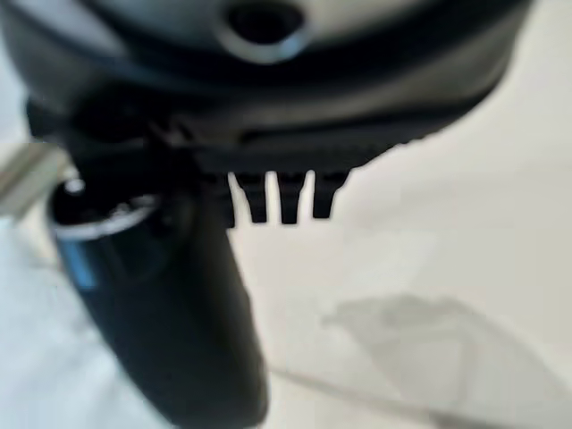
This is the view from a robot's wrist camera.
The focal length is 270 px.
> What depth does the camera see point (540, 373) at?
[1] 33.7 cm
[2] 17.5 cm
[2] 17.5 cm
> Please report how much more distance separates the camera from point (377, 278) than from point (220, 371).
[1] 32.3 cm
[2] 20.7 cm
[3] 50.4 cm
[2] 20.7 cm
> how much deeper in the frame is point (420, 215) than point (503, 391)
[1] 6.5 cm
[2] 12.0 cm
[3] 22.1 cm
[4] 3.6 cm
[2] 12.0 cm
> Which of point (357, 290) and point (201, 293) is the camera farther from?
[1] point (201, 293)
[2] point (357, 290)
[2] point (357, 290)
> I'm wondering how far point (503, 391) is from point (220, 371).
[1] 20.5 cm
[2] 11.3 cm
[1] 20.5 cm
